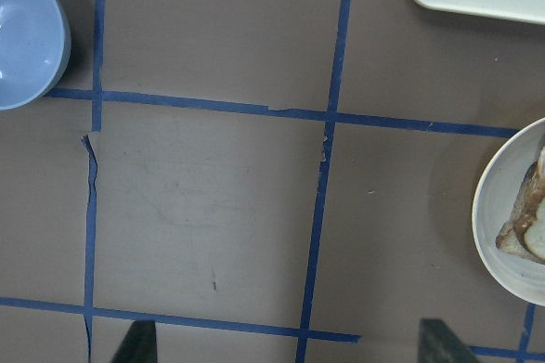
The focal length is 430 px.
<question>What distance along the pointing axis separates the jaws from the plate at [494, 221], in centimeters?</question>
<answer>28.3</answer>
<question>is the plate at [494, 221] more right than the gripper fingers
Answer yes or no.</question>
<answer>yes</answer>
